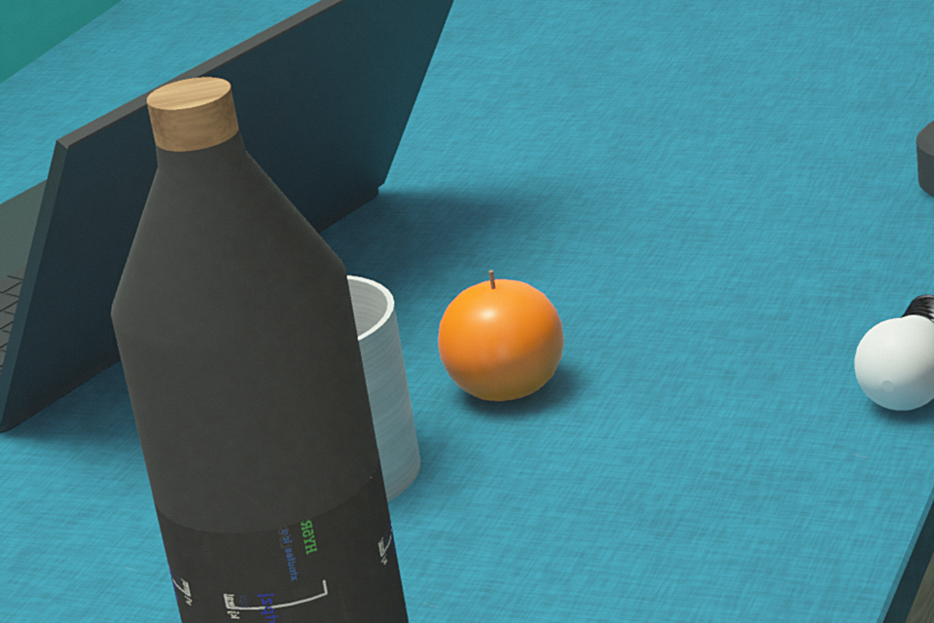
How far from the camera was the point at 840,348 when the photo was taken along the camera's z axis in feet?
4.023

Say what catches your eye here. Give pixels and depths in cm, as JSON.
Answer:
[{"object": "bottle", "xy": [249, 387], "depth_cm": 80.9}, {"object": "bulb", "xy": [900, 358], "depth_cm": 113.0}]

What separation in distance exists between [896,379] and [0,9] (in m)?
0.934

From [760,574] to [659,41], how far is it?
725 mm

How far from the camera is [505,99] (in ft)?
5.339

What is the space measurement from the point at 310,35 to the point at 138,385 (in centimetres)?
47.1

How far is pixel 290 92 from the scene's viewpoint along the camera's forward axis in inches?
50.72

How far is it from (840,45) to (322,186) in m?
0.433

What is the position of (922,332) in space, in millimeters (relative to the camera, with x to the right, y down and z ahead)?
(228, 10, 1138)

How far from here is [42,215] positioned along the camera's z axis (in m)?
1.155

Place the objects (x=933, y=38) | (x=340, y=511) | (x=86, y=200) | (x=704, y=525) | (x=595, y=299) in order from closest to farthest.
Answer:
(x=340, y=511)
(x=704, y=525)
(x=86, y=200)
(x=595, y=299)
(x=933, y=38)

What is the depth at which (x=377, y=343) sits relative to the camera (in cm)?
111.6

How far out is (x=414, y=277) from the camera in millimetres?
1380

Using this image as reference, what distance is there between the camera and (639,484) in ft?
3.702

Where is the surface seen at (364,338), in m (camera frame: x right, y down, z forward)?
(-0.050, 0.013, 1.108)

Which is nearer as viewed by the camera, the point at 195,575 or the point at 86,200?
the point at 195,575

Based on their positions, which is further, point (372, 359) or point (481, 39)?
point (481, 39)

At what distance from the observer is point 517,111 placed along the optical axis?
5.262 ft
